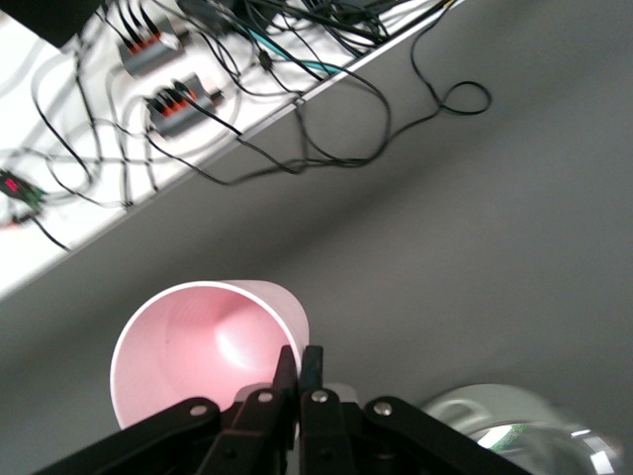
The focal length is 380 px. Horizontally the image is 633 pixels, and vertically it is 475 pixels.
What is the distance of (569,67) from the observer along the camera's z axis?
0.552m

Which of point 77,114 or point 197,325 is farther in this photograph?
point 77,114

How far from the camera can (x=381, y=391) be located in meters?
0.548

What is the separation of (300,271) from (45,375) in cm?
42.9

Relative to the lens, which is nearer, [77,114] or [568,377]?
[568,377]

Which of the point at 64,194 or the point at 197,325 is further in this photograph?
the point at 64,194

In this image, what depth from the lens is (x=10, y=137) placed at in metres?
0.607

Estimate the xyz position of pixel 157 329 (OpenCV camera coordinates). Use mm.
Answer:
(-74, 41, 175)

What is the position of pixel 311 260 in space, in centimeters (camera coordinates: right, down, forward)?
(-1.2, 3.2, 56.5)

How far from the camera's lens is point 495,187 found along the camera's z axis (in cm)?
55.1

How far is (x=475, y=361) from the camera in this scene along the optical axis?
1.774 ft

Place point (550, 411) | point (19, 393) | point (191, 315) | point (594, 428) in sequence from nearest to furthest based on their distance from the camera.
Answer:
point (191, 315), point (550, 411), point (594, 428), point (19, 393)

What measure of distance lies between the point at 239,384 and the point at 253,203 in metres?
0.396

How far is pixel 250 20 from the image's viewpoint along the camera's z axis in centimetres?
58.7

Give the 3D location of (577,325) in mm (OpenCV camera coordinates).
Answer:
(363, 121, 533)

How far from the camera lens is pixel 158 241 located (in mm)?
583

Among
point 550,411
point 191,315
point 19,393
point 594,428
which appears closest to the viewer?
point 191,315

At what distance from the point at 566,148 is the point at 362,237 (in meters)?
0.319

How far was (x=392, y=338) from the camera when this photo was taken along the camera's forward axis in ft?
1.807

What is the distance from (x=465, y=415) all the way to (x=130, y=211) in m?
0.544

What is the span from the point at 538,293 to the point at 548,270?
35 millimetres

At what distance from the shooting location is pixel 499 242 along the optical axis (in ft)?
1.793

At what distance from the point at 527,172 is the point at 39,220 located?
749mm
